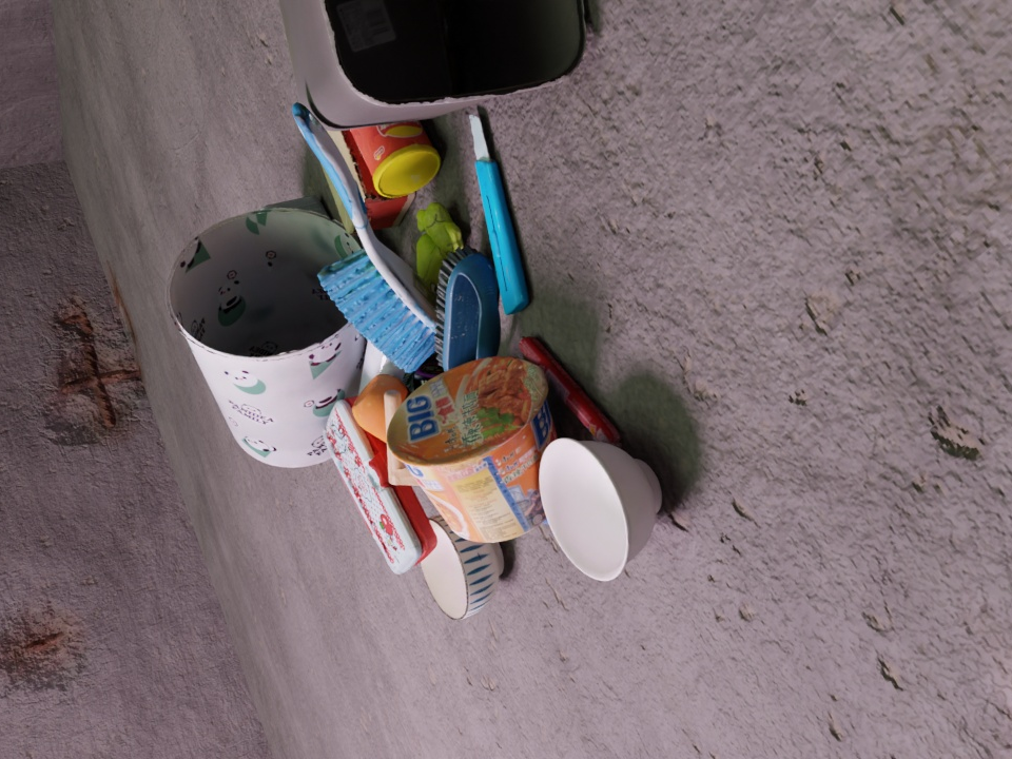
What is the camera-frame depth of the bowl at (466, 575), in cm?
107.6
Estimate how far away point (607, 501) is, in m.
0.753
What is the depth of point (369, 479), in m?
1.060
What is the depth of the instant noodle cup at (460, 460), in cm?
87.1
